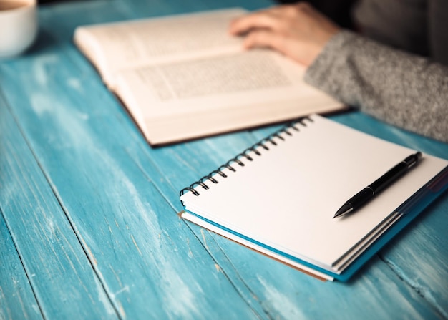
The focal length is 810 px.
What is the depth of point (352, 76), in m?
0.829
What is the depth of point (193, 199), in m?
0.668
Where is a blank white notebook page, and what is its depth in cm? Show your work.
Position in the image: (310, 190)
Edges: (187, 210), (445, 165)
Size in pixels = sqrt((445 - 187)^2 + (210 - 165)^2) = 262 px
Physical size ≈ 22.0 cm
Depth = focal length * physical size / size in pixels = 810 * 22.0 / 262 = 68.0 cm
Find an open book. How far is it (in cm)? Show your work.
Position in the image: (197, 75)
Edges: (76, 45), (341, 107)
Size in pixels = sqrt((341 - 76)^2 + (107 - 45)^2) = 272 px
Physical size ≈ 28.8 cm
Depth = focal length * physical size / size in pixels = 810 * 28.8 / 272 = 85.8 cm
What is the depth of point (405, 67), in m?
0.811
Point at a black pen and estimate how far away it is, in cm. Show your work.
Position in the image: (378, 185)
Edges: (333, 218), (421, 154)
Size in pixels = sqrt((421 - 333)^2 + (218 - 154)^2) = 109 px
Physical size ≈ 9.1 cm
Depth = focal length * physical size / size in pixels = 810 * 9.1 / 109 = 67.6 cm
